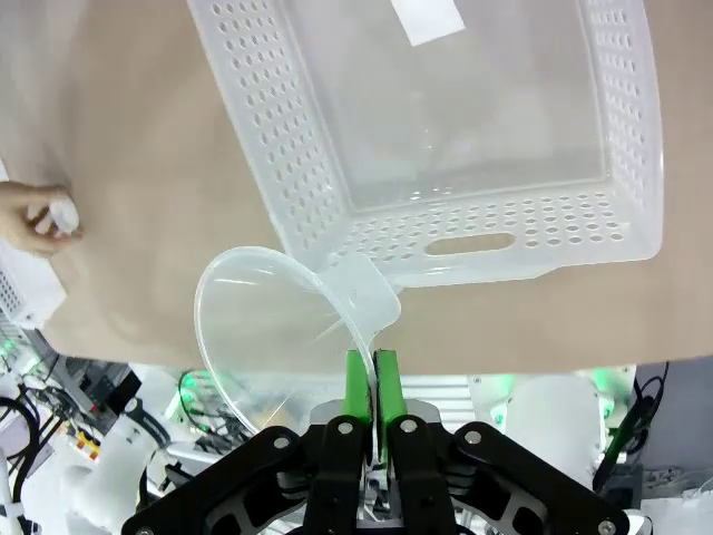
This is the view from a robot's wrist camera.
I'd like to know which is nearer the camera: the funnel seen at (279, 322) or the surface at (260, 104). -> the funnel seen at (279, 322)
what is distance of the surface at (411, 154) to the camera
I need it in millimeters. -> 266 millimeters
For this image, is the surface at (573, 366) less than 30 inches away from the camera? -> yes
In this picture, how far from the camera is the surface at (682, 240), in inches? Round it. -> 9 inches
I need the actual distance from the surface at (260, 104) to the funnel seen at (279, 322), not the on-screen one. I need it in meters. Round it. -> 0.13 meters
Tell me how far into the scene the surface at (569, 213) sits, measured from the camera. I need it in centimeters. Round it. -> 23 centimeters
